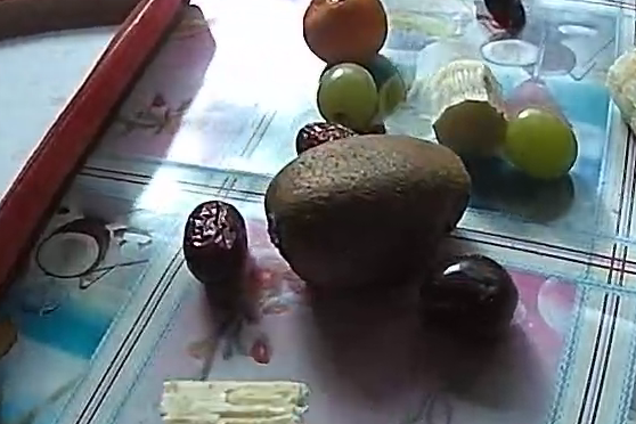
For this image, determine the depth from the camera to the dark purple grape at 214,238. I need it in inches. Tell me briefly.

It's roughly 8.8 inches from the lens.

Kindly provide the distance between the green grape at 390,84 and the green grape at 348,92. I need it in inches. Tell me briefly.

approx 1.3 inches

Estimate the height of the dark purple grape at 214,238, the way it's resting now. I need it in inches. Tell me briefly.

I'd say 0.8 inches.

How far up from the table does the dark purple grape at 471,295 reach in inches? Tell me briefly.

I'd say 0.8 inches.

